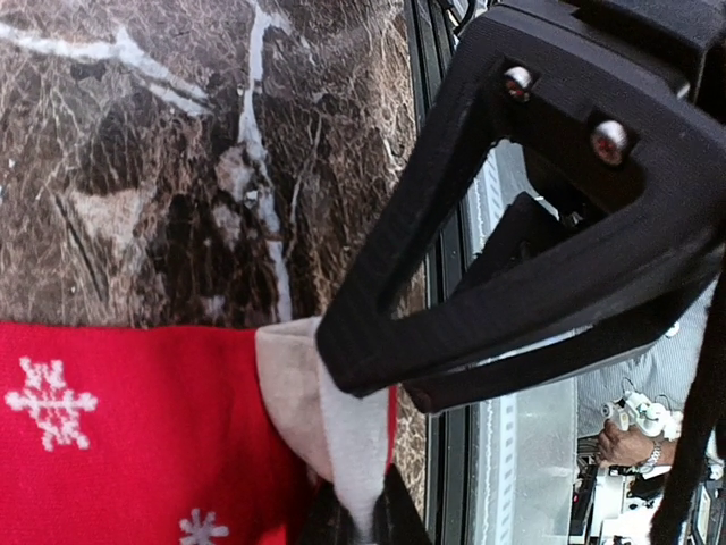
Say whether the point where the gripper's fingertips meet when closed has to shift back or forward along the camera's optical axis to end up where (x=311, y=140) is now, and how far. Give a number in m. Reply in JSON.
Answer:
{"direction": "forward", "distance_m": 0.028}

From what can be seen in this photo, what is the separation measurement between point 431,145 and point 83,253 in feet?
0.223

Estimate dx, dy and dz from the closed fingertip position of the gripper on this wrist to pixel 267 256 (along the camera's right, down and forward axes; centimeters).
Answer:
(-2.4, -5.6, 0.7)

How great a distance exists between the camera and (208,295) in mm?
82

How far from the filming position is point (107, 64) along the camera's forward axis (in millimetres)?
66

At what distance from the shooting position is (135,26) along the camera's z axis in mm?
71

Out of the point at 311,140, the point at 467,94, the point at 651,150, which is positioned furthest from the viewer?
the point at 311,140

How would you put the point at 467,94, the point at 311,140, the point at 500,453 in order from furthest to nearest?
the point at 500,453
the point at 311,140
the point at 467,94

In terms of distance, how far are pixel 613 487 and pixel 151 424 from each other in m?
0.980

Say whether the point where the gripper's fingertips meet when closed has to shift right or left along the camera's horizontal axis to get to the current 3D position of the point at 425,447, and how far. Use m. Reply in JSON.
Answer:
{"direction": "right", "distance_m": 0.027}

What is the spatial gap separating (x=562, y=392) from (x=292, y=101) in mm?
439

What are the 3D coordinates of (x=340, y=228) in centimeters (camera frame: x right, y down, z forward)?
(-0.4, -1.4, 12.4)

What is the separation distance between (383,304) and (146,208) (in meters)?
0.052

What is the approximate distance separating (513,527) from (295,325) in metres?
0.251

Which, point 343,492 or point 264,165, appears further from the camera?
point 264,165

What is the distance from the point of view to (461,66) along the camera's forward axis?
0.067 meters

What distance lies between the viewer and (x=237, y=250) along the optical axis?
0.090 meters

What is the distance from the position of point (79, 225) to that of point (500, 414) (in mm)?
225

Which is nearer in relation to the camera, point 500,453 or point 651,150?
point 651,150

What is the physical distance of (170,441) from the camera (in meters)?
0.063

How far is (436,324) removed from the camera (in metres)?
0.064

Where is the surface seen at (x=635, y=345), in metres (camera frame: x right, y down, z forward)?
(0.071, 0.018, 0.079)

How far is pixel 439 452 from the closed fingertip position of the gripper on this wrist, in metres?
0.079

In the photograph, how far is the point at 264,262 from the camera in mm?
96

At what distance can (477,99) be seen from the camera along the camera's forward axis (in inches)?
2.57

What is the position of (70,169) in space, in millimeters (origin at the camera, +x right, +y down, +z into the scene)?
(-54, -20, 59)

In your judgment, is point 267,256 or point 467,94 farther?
point 267,256
